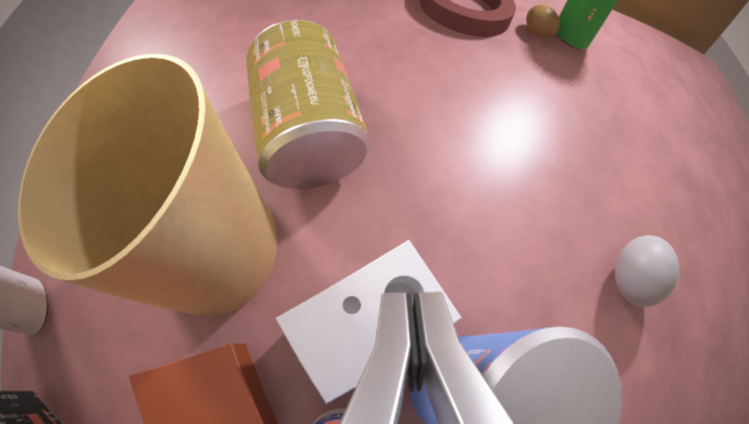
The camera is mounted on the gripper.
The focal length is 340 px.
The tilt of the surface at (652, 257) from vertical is 52 degrees.
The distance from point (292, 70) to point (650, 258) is 277 mm.
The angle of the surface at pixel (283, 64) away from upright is 79 degrees.
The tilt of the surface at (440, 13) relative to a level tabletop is 90 degrees.
